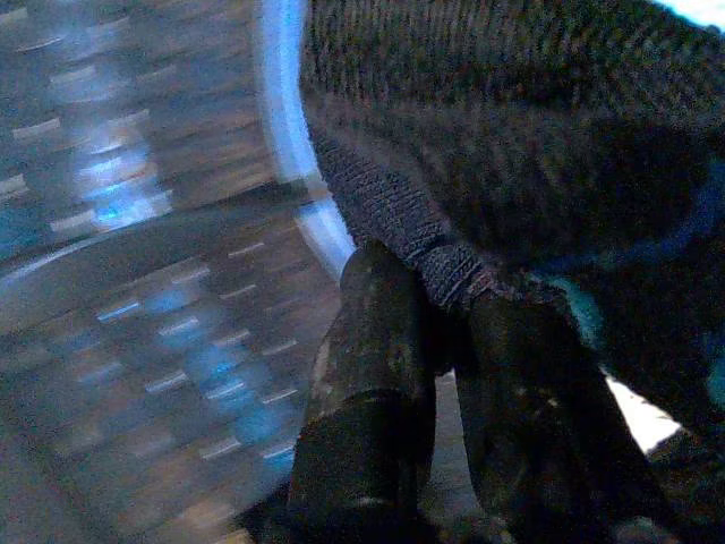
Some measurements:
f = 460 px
From the lens, the spot at (538, 45) is about 0.07 meters away.
The Euclidean distance from the spot at (551, 98) to the spot at (325, 166) measures 0.05 meters.
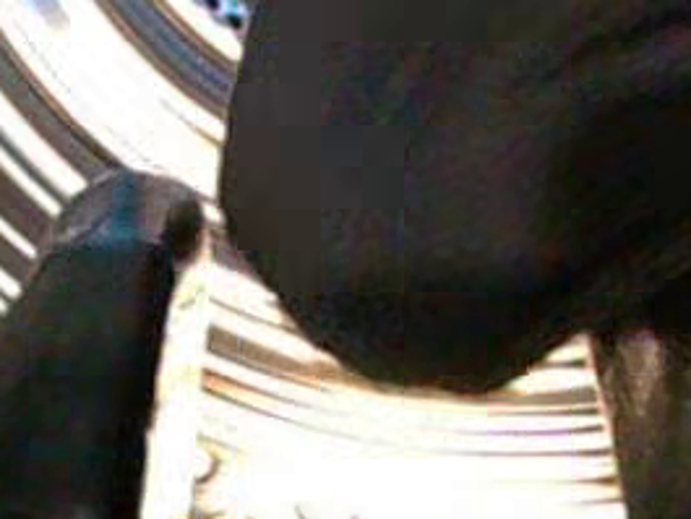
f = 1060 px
From the lens, the dark garment @ (629, 19) is about 0.06 meters away.
The Euclidean distance from the dark garment @ (629, 19) to the spot at (134, 35) measures 0.42 meters.
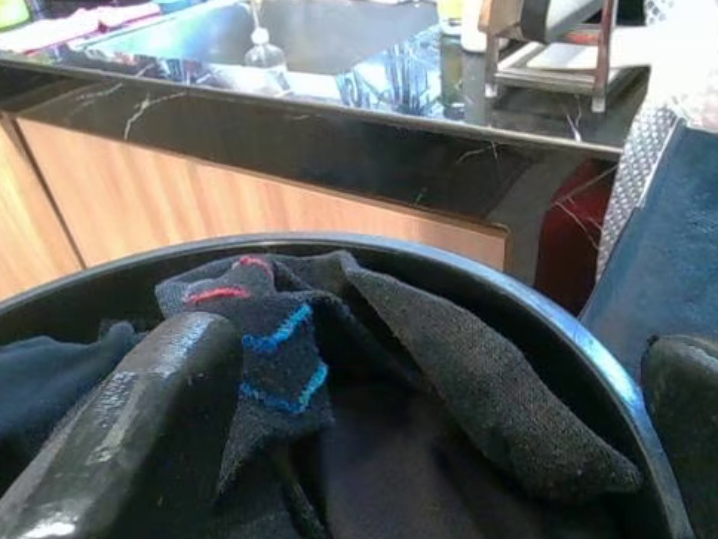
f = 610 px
From the lens, the black bucket @ (608, 391) is about 0.17 meters away.
The Euclidean distance from the spot at (625, 97) to the black garment @ (416, 524) measures 0.51 meters.
